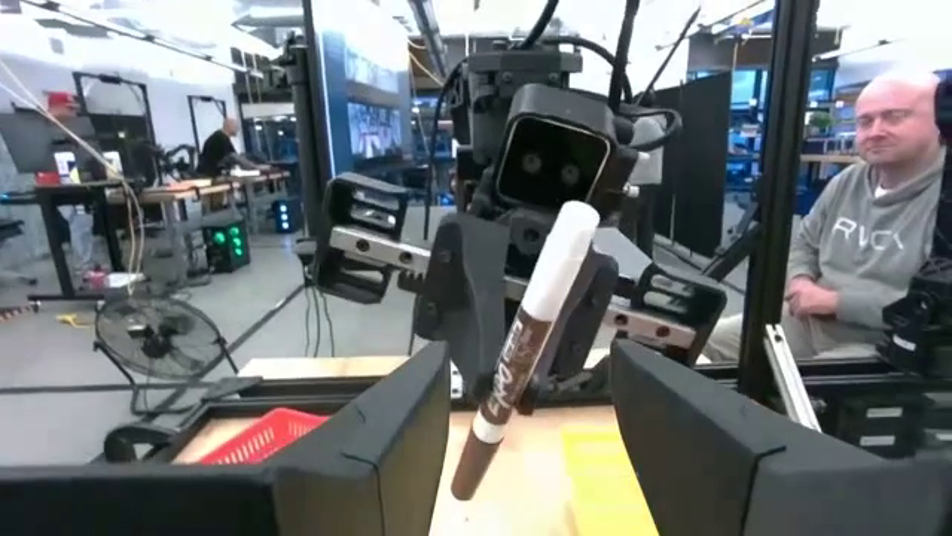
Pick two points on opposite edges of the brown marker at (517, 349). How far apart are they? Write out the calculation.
True size ≈ 1.1 cm
Endpoints: (504, 343), (539, 359)
Size in the image = √((539 − 504)² + (359 − 343)²) = 38 px
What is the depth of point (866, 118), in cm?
121.3
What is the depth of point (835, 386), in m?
0.64
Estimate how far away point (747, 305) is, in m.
0.62
